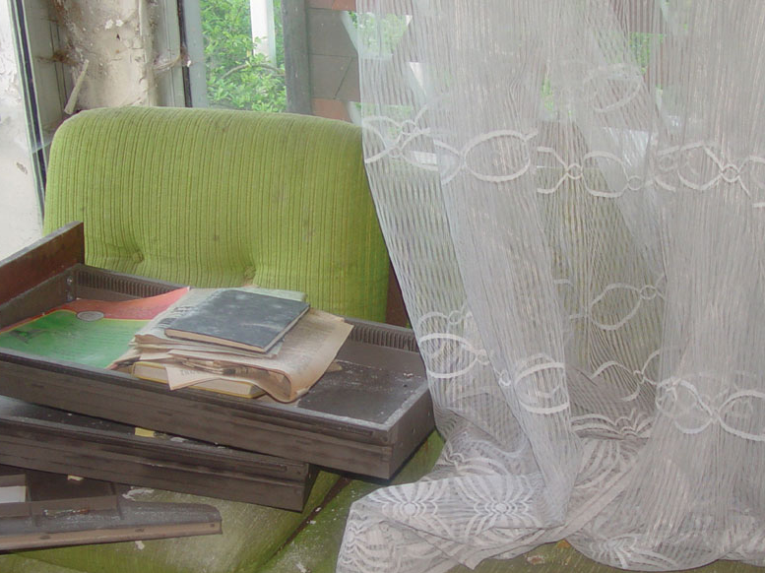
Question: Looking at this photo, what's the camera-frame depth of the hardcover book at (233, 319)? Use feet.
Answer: 6.7 ft

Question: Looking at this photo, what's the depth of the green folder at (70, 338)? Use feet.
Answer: 7.0 ft

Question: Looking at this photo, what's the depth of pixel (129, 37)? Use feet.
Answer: 9.0 ft

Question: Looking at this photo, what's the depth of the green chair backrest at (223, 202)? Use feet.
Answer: 7.5 ft

